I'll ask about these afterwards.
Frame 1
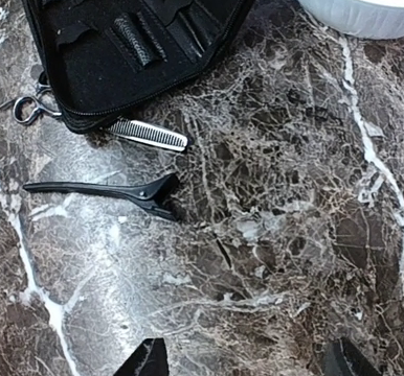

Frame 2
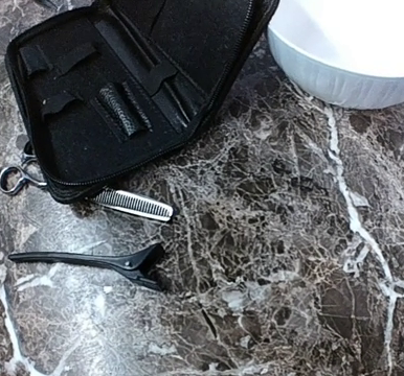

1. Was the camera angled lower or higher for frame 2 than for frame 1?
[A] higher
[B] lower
A
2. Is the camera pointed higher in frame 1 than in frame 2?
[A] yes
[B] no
B
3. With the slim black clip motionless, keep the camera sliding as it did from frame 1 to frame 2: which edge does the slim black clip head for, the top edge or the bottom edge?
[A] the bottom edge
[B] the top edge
A
